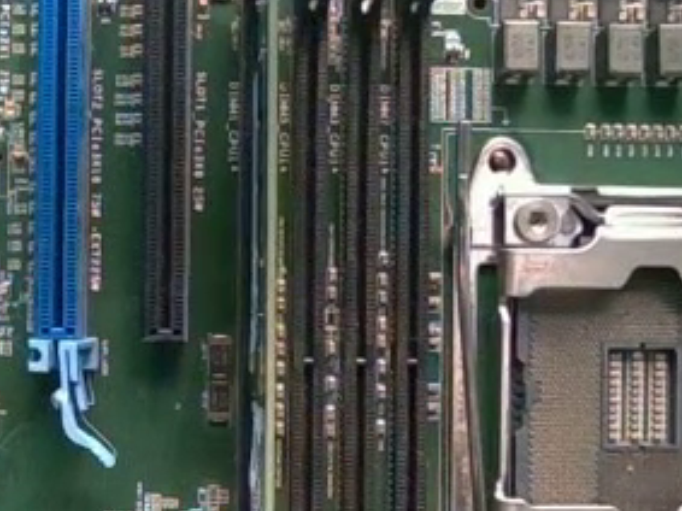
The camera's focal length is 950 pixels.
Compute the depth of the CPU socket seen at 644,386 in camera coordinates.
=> The z-distance from the camera to the CPU socket seen at 644,386 is 19.9 centimeters.
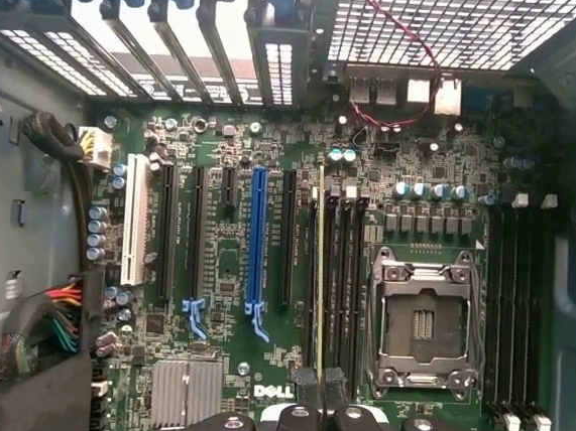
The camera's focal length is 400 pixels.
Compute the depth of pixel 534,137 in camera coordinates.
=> The z-distance from the camera to pixel 534,137 is 27.7 centimeters.
